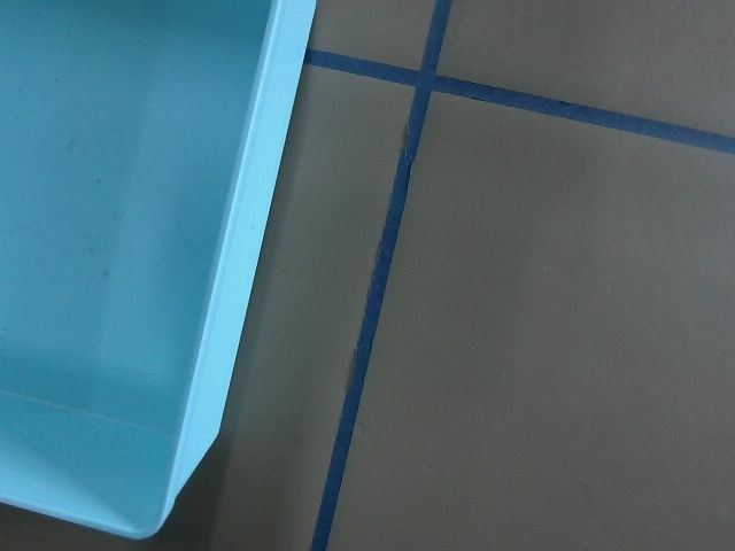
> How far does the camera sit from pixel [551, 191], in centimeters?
33.9 cm, roughly.
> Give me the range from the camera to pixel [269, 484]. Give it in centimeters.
Pixel [269, 484] sits about 35.1 cm away.
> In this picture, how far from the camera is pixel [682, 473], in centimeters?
Estimated at 33.9 cm.
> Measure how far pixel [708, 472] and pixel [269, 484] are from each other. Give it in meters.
About 0.284 m.
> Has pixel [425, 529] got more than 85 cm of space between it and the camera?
no
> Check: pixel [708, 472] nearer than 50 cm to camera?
yes
